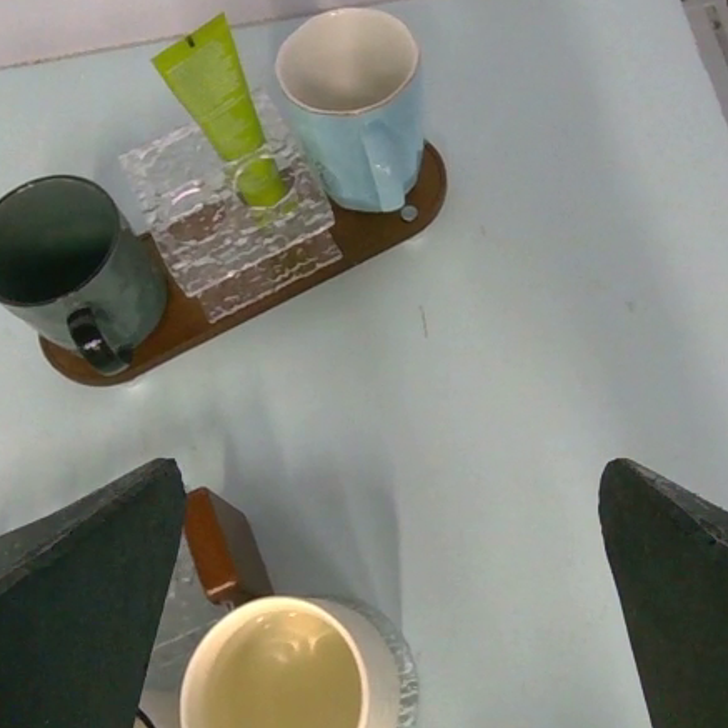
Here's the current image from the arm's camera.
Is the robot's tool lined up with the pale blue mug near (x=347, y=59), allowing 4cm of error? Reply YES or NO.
NO.
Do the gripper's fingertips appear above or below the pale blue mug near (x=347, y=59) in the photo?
Below.
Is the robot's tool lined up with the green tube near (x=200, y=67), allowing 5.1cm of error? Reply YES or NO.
NO.
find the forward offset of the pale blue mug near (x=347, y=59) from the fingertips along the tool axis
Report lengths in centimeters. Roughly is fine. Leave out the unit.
36
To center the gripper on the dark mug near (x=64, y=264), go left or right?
left
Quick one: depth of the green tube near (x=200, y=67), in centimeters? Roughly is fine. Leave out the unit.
38
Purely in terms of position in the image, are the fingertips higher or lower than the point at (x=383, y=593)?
Higher.
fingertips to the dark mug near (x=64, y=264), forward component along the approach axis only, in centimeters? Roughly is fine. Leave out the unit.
28
